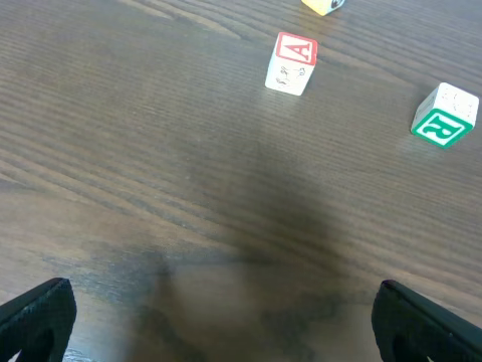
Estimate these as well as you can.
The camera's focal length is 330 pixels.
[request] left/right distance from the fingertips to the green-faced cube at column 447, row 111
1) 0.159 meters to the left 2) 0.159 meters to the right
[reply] 2) 0.159 meters to the right
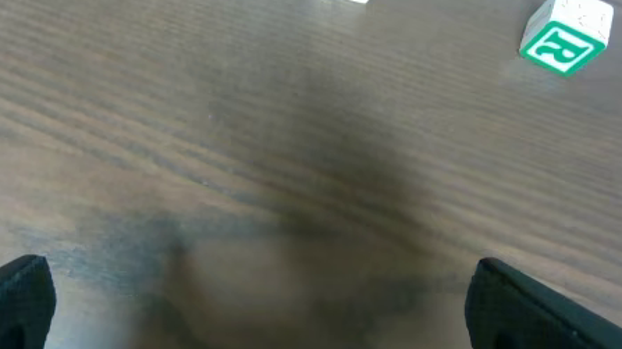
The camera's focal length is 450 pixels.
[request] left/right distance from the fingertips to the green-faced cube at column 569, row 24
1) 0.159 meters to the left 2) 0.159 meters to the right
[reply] 2) 0.159 meters to the right
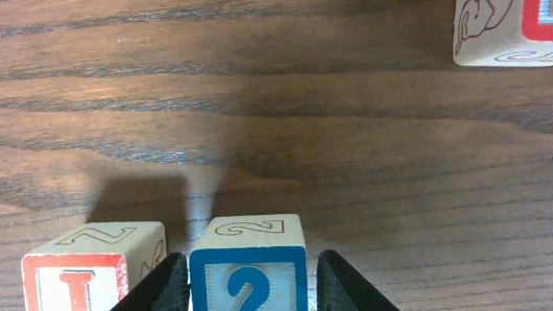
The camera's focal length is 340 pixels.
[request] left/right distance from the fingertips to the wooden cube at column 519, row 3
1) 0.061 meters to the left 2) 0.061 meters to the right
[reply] 2) 0.061 meters to the right
